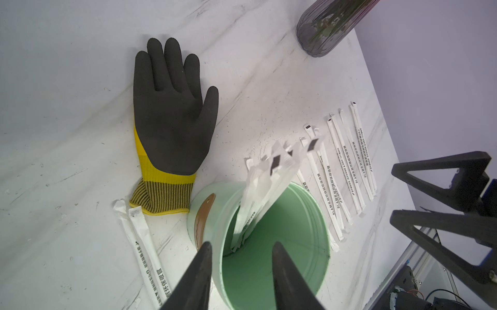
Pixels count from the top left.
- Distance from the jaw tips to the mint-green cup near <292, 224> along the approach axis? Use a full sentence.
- To be level with the mint-green cup near <292, 224>, the gripper must still advance 8.7 cm.
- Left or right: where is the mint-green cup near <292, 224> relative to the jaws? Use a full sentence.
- To line up with the mint-green cup near <292, 224>, the gripper must shift right.
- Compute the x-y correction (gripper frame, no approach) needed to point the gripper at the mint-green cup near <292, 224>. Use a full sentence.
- The sideways and vertical offset from the gripper's axis to the mint-green cup near <292, 224> is 5.7 cm right and 7.7 cm down.
